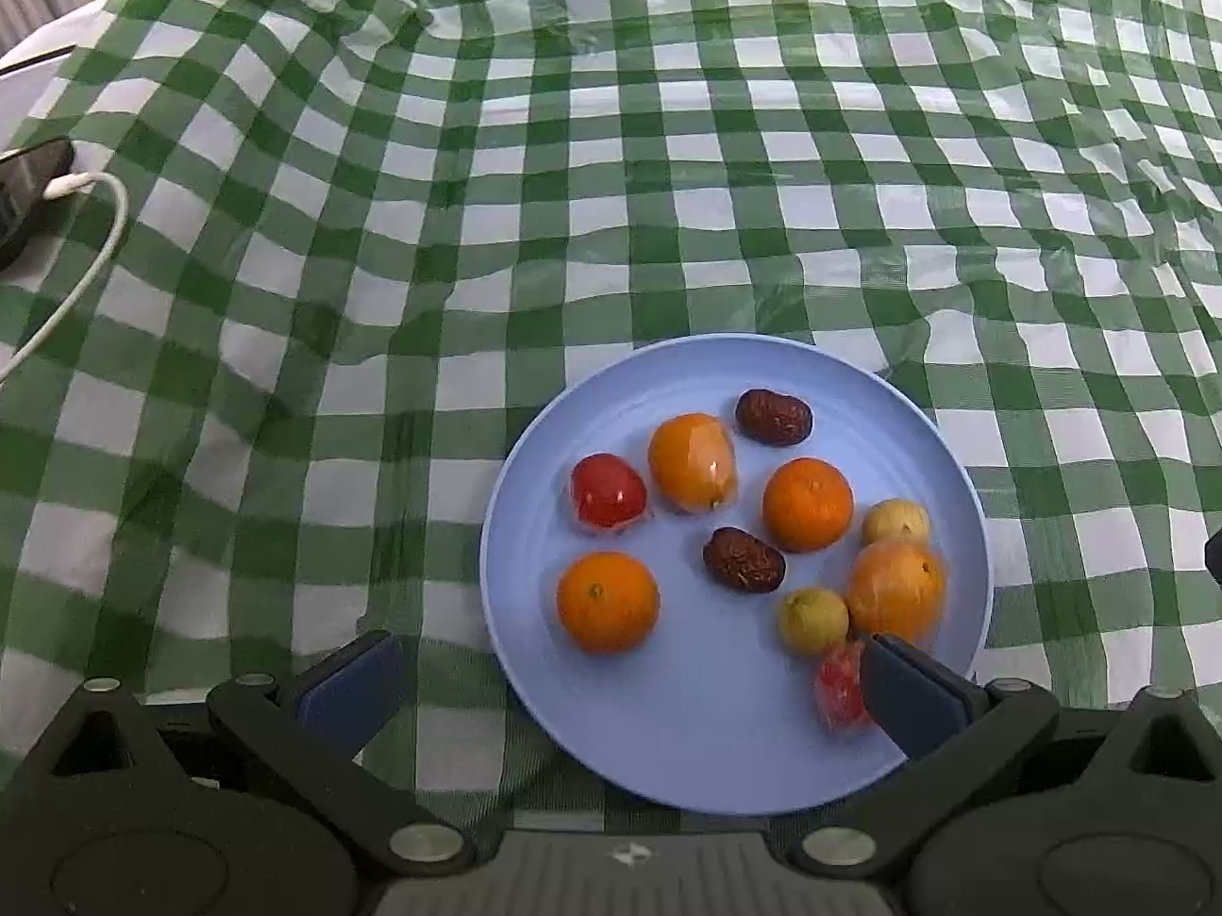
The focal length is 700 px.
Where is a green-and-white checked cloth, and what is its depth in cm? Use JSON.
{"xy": [1047, 130], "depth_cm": 41.1}
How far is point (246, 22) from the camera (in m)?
0.315
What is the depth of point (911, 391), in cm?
32.0
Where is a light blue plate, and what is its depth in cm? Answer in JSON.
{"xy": [702, 722], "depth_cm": 24.8}
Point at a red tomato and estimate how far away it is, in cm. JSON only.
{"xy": [608, 491], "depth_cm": 27.4}
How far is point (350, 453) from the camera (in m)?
0.301
